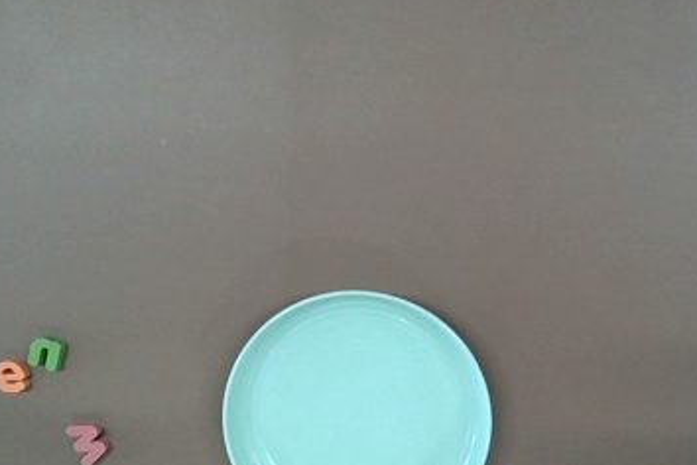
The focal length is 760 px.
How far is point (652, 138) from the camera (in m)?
0.542
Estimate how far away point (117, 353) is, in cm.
58.8
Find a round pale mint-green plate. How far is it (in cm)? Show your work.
Location: (359, 406)
Edges: (225, 393), (487, 446)
Size in the image = √((487 − 225)² + (446 − 393)²) = 267 px
Physical size ≈ 19.8 cm
Depth = focal length × physical size ÷ size in the image = 760 × 19.8 ÷ 267 = 56.4 cm
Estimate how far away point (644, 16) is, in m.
0.530
